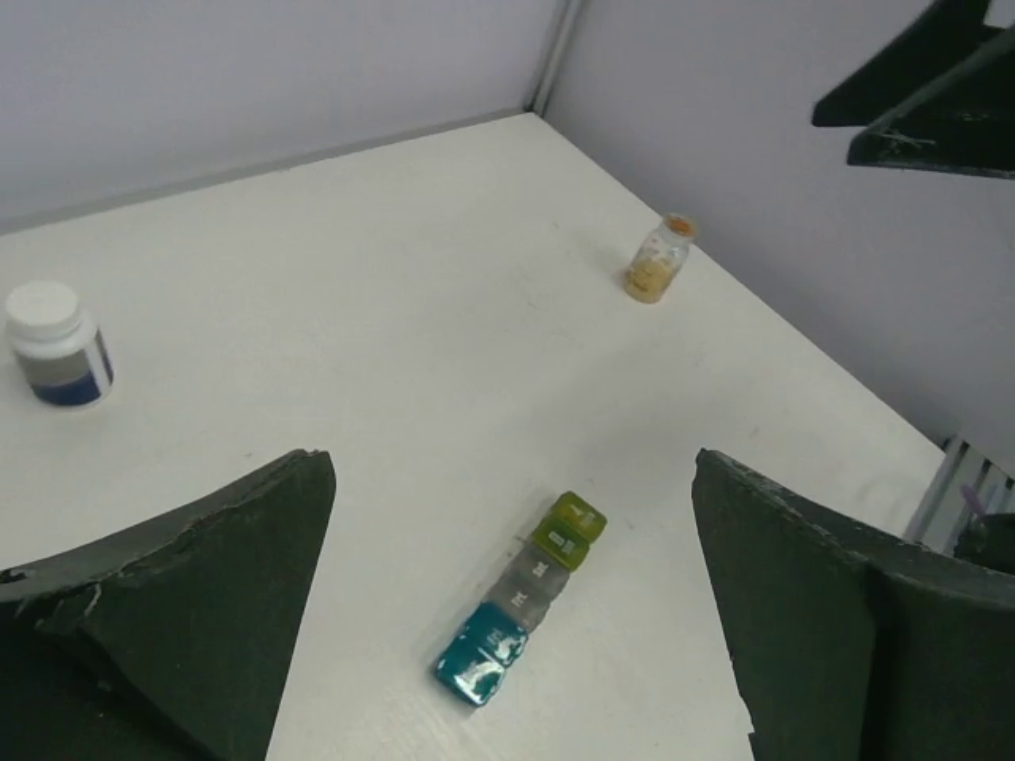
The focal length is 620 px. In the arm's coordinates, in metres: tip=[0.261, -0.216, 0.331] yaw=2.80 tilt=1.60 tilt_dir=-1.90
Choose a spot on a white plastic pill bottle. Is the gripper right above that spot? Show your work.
White plastic pill bottle: pixel (54, 336)
Where the gripper would land: (366, 738)
Gap right in the picture: about -0.238 m
Gap up in the picture: about 0.190 m
Picture right, in the arm's axes = (cos(yaw), sin(yaw)) = (cos(2.80), sin(2.80)) = (-0.942, 0.335)
Picture up, in the arm's axes = (-sin(yaw), cos(yaw)) = (-0.335, -0.942)
Move = gap right * picture right + gap up * picture up = -0.238 * (-0.942, 0.335) + 0.190 * (-0.335, -0.942) = (0.161, -0.259) m
New position = tip + move = (0.261, -0.216) + (0.161, -0.259) = (0.422, -0.475) m
Length of the move = sqrt(0.161^2 + (-0.259)^2) = 0.305 m
Lined up (within 0.02 m)? 0.305 >= 0.02, so no
